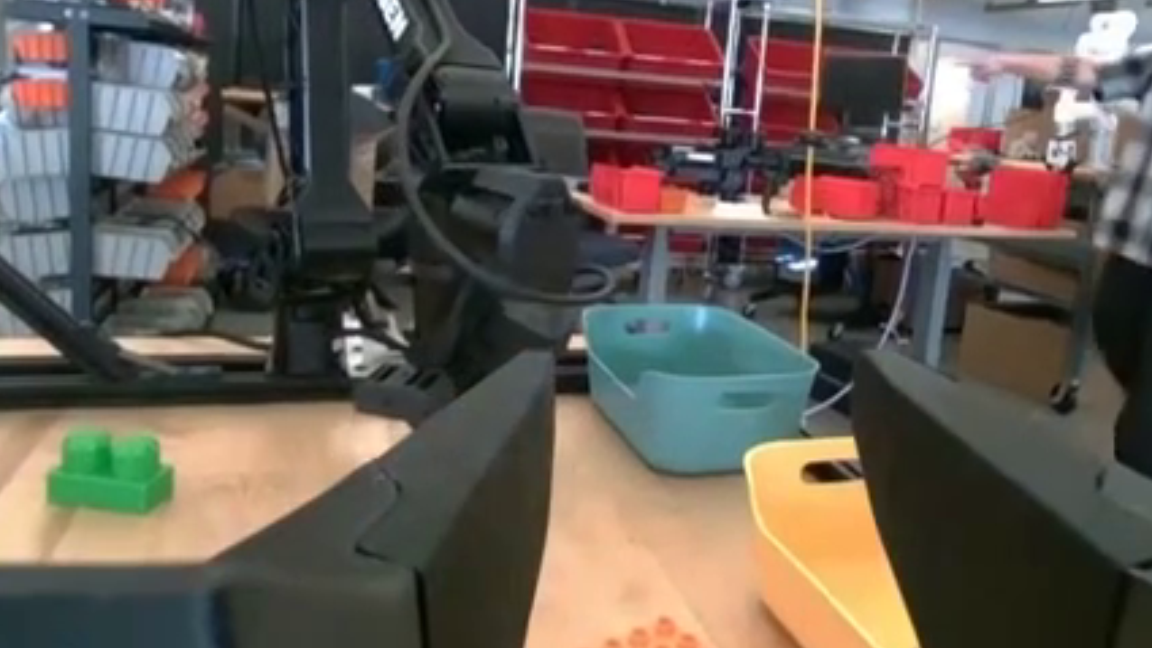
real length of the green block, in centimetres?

About 7 centimetres

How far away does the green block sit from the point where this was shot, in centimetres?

About 51 centimetres

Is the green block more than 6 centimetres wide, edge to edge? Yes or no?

No

